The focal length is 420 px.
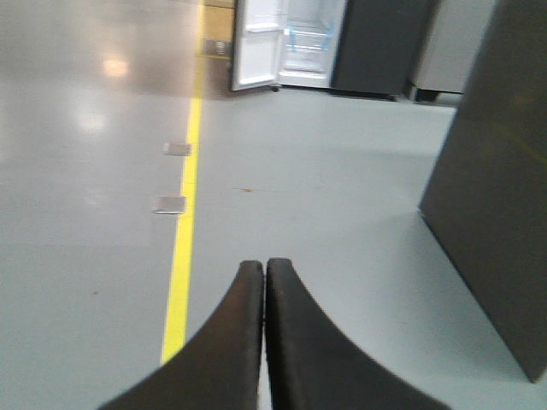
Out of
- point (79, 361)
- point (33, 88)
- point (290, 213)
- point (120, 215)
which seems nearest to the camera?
point (79, 361)

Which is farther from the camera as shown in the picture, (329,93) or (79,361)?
(329,93)

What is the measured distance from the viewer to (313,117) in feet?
8.178

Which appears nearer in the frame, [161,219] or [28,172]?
[161,219]

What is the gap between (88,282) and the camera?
1272mm

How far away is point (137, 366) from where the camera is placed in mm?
1065

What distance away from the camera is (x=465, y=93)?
1.504 m

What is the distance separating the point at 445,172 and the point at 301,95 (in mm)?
1362

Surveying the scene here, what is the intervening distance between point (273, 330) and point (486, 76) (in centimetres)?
153.6

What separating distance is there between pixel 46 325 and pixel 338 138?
1.637 meters

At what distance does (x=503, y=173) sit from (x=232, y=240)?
0.899 metres

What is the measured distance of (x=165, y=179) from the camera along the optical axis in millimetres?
1766

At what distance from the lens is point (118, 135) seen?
204.5 centimetres

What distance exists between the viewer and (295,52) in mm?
2784

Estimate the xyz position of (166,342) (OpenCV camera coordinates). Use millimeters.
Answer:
(-260, 415, 1131)

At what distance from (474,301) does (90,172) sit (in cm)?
151.1

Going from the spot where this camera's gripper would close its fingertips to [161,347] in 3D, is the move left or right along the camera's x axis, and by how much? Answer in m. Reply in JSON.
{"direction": "left", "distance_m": 0.268}

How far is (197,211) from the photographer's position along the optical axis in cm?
161.4

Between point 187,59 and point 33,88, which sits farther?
point 187,59

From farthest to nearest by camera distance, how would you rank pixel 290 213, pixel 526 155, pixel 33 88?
pixel 33 88 → pixel 290 213 → pixel 526 155

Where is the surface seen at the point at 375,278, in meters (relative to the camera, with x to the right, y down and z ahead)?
(0.374, 0.309, 1.418)

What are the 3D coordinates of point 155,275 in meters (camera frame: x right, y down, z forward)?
(-0.337, 0.278, 1.321)

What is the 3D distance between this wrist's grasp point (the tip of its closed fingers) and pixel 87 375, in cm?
109.7

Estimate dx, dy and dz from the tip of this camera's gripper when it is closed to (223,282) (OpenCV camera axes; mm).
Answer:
(-127, 270, 1205)

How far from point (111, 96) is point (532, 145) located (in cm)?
207.4

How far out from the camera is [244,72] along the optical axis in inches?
99.63

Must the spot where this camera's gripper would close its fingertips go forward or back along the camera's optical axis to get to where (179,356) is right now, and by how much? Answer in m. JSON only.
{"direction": "back", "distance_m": 0.050}
